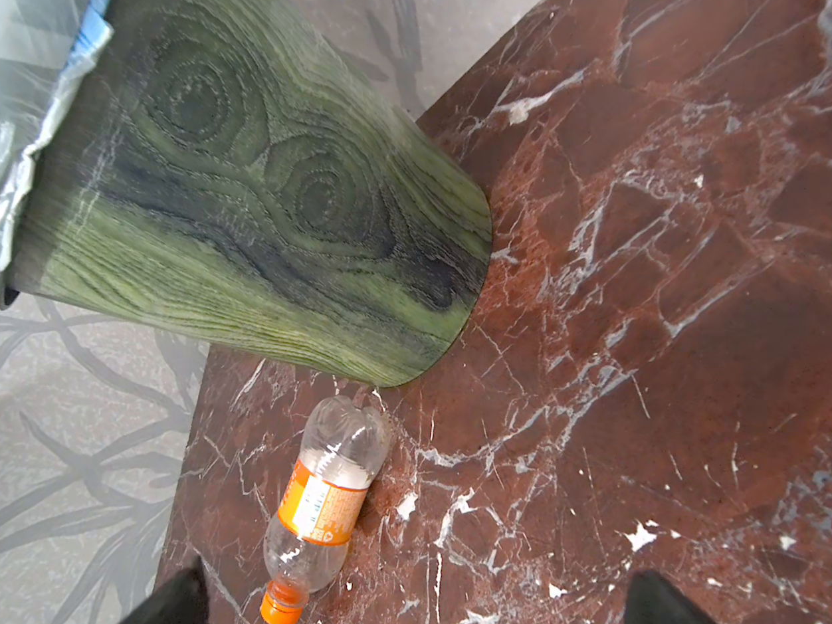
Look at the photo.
- hand lateral shift for the bin at pixel (x=238, y=195) (inches): left 3.1
- the orange-labelled bottle at pixel (x=324, y=498) lateral position vs fingertips (inches): left 2.2
- fingers to the bin at pixel (x=238, y=195) forward along the approach axis (inches): 6.2
